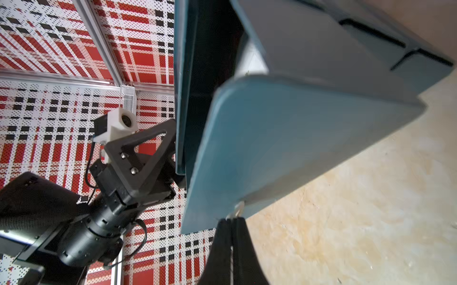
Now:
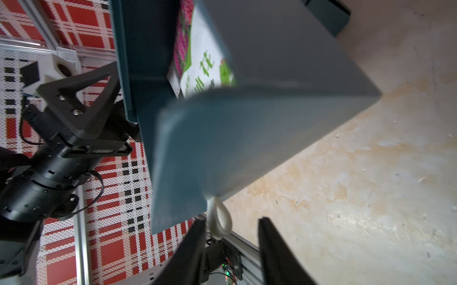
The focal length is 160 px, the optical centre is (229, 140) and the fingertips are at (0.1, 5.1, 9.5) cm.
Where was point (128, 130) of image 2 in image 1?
[175, 177]
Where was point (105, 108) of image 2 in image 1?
[158, 165]
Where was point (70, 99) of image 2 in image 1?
[129, 156]
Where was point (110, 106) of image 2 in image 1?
[162, 162]
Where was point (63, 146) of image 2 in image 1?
[118, 204]
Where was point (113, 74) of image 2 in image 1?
[169, 130]
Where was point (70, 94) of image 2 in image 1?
[130, 151]
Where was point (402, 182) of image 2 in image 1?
out of view
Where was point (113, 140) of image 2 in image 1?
[161, 192]
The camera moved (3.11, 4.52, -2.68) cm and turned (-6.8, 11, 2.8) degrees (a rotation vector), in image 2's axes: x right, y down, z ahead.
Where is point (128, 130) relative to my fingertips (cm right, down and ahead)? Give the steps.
Match in image 1: (175, 177)
Lens distortion: small, but non-square pixels can throw off triangulation
Estimated depth ≈ 24.4 cm
Right of the camera = (x - centre x) · depth / focal length = (128 - 229) · 24.4 / 160 = -15.4 cm
Down from the camera = (y - centre y) · depth / focal length = (130 - 140) · 24.4 / 160 = -1.5 cm
Offset = (right, down, depth) - fingertips = (-15.4, -1.5, 24.4) - (0.1, 5.1, 9.5) = (-15.5, -6.6, 14.9) cm
If I closed now, would that point be between the fingertips? no
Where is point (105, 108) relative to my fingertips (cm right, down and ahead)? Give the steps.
Match in image 1: (158, 165)
Lens distortion: small, but non-square pixels can throw off triangulation
Estimated depth ≈ 17.4 cm
Right of the camera ≈ -13.5 cm
Down from the camera ≈ -3.2 cm
Offset = (right, down, depth) - fingertips = (-13.5, -3.2, 17.4) - (0.1, 5.1, 9.5) = (-13.6, -8.3, 7.9) cm
If I closed now, would that point be between the fingertips? no
